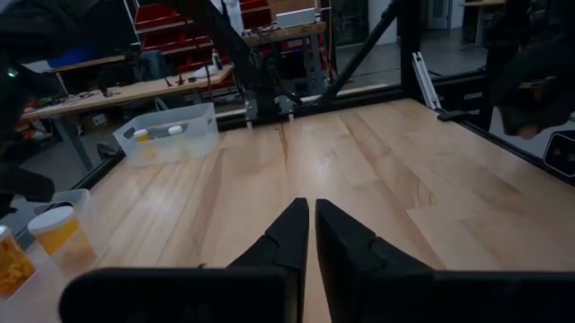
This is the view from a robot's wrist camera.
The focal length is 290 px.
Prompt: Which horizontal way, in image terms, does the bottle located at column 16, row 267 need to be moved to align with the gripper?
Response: right

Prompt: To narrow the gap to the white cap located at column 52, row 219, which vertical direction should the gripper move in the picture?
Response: down

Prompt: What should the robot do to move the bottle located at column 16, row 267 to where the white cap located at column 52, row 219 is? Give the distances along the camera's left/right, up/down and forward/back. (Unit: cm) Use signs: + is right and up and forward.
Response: [5.4, 6.0, -1.6]

